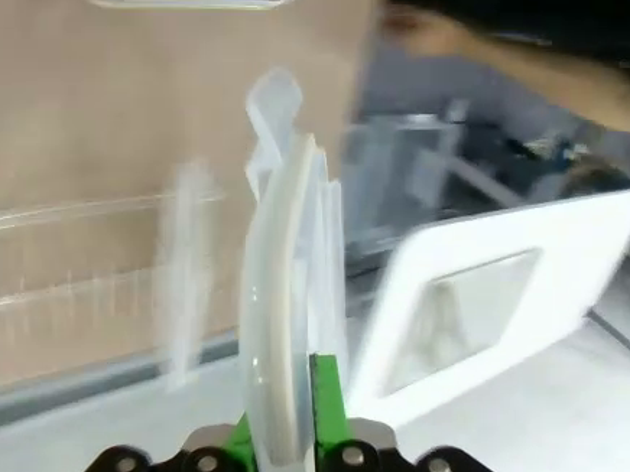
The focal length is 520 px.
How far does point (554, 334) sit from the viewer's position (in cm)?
157.1

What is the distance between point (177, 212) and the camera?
533 mm

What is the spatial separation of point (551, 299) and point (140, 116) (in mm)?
1285

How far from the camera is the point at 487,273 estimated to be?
1.085 meters

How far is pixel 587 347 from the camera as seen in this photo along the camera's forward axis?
260.1 cm

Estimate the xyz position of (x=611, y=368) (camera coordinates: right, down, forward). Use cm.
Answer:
(160.6, 69.0, 246.0)

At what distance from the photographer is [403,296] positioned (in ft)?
3.007

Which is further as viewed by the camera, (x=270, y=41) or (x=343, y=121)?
(x=343, y=121)

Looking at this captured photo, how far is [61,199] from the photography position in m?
0.458

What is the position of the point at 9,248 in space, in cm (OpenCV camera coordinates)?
(-29.5, 0.7, 44.9)

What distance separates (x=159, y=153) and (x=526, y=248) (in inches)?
35.80

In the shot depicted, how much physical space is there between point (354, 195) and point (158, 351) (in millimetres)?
1353

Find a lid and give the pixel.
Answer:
[279, 342]

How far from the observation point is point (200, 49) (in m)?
0.455

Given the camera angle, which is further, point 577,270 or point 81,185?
point 577,270

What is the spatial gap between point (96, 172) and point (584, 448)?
234.5 centimetres

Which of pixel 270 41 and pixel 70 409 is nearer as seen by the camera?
pixel 270 41

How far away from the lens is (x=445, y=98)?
1.917 metres
